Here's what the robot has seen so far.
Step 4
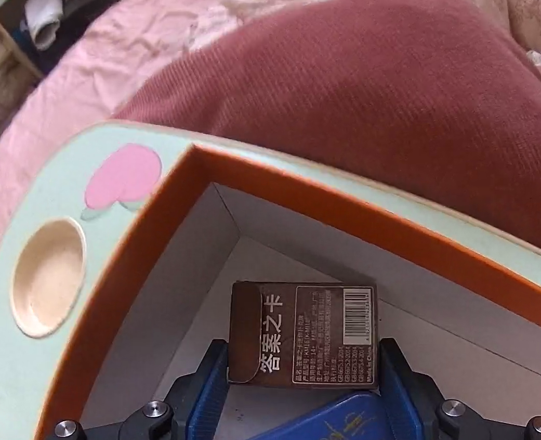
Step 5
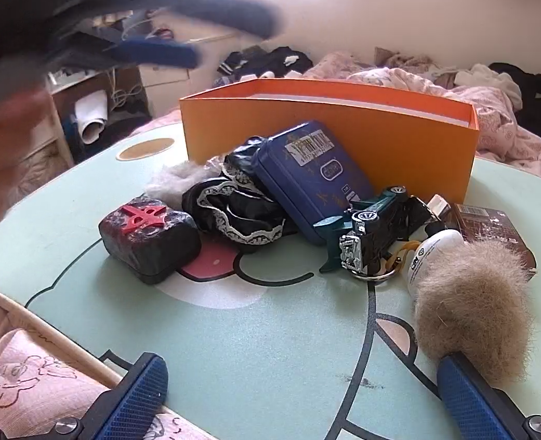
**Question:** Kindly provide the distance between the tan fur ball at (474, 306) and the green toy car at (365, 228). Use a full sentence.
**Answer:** The distance from the tan fur ball at (474, 306) to the green toy car at (365, 228) is 2.9 inches.

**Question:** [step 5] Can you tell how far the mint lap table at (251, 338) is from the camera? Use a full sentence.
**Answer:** The mint lap table at (251, 338) lies at roughly 5.8 inches from the camera.

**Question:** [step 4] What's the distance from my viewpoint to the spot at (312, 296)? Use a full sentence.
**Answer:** The image puts the spot at (312, 296) at a depth of 4.5 inches.

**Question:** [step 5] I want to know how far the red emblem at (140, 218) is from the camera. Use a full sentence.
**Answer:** Looking through the camera, the red emblem at (140, 218) is about 7.3 inches away.

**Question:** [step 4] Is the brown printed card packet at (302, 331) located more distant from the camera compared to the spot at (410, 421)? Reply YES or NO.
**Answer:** YES

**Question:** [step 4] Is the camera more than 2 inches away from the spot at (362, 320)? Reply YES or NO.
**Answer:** YES

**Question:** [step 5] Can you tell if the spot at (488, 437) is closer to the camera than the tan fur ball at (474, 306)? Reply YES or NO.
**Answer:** YES

